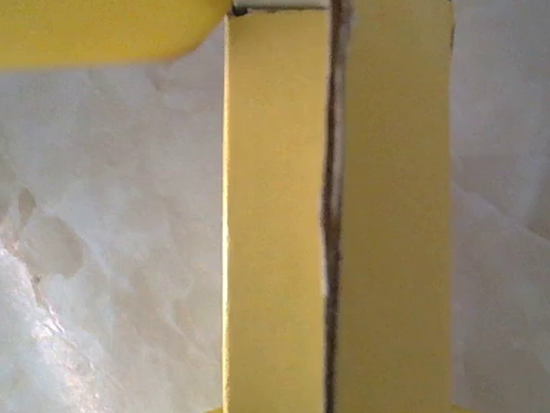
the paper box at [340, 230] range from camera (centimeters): 5.8
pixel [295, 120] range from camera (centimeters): 6.7
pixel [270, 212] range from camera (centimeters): 6.8
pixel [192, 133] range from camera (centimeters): 21.8
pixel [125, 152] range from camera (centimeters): 22.3
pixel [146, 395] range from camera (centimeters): 21.3
